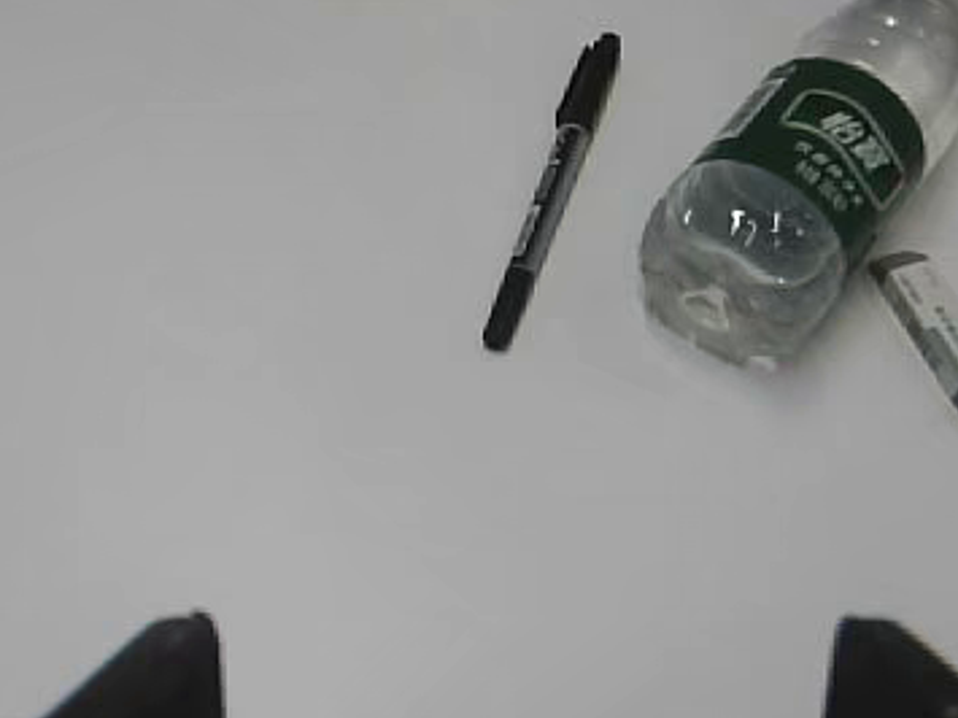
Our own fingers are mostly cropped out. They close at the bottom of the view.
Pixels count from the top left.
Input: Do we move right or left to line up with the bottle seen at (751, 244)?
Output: Right
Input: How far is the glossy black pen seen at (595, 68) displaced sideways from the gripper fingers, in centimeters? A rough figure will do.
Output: Right by 3cm
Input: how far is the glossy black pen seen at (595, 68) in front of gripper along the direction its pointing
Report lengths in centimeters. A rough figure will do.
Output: 37cm
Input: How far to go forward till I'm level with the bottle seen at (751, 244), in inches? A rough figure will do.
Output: 10in
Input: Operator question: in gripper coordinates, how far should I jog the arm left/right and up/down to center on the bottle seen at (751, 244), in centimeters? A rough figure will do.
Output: Right by 7cm; down by 3cm
